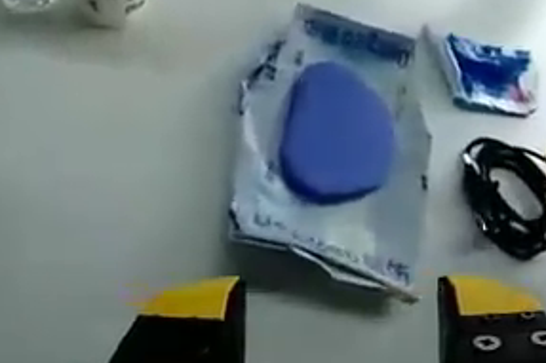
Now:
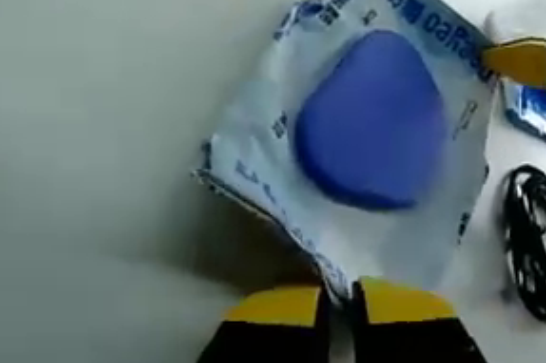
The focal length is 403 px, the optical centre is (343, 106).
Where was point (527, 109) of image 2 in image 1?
[474, 92]
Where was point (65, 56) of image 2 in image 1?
[111, 142]
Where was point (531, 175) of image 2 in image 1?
[487, 145]
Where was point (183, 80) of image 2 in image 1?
[195, 140]
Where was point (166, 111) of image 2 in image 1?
[189, 162]
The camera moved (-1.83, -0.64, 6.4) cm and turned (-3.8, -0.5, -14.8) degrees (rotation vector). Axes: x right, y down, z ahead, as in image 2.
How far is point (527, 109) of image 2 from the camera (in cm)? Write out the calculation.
Match in image 1: (474, 92)
Lens distortion: too large to triangulate
Estimated depth ≈ 29.6 cm
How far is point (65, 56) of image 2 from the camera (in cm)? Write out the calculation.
Match in image 1: (111, 142)
Lens distortion: too large to triangulate
Estimated depth ≈ 11.5 cm
